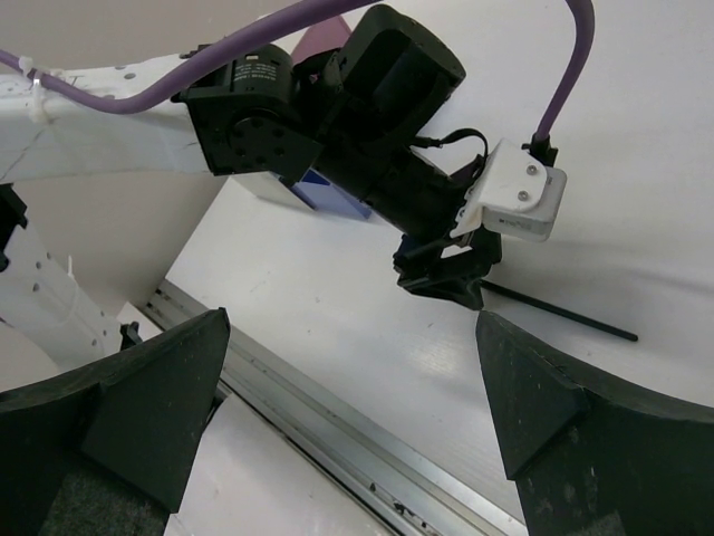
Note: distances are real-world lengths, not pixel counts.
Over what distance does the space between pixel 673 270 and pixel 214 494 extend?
0.502 meters

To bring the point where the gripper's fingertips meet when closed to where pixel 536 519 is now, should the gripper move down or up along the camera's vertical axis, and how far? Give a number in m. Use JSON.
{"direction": "down", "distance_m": 0.038}

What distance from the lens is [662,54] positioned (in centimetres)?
42.8

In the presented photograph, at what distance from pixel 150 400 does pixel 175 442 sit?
20 mm

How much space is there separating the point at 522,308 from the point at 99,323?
42.7 centimetres

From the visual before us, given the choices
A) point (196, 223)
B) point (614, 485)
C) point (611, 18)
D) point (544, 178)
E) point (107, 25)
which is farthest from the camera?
point (196, 223)

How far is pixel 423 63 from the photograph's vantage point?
24.2 centimetres

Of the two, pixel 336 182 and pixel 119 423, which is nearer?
pixel 119 423

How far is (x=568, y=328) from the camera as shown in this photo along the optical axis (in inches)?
14.14

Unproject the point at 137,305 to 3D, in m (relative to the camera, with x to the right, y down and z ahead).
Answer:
(-0.436, 0.077, 0.828)

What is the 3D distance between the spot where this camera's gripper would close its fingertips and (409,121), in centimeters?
16.2

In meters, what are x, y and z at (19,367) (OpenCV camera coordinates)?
(-0.581, 0.172, 0.723)

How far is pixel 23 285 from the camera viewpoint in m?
0.361

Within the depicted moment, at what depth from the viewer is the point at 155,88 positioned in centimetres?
21.9

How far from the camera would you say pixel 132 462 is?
0.299 feet

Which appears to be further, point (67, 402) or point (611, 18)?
point (611, 18)

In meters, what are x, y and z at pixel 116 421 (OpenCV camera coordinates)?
(-0.049, 0.031, 0.085)

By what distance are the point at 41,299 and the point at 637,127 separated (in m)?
0.564

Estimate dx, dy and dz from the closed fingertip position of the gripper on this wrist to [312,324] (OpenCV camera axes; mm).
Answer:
(-59, 53, 379)

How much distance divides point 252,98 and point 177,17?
688mm

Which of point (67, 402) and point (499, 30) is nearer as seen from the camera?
point (67, 402)

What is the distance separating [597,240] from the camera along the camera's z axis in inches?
14.90

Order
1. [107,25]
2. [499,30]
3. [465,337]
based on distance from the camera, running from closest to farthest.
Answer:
[465,337]
[499,30]
[107,25]

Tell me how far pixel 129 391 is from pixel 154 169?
0.229 m

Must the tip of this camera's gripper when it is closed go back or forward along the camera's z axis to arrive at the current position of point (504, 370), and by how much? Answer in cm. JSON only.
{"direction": "back", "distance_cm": 3.0}

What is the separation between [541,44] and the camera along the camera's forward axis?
52.9 cm

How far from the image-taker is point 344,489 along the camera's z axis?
1.354ft
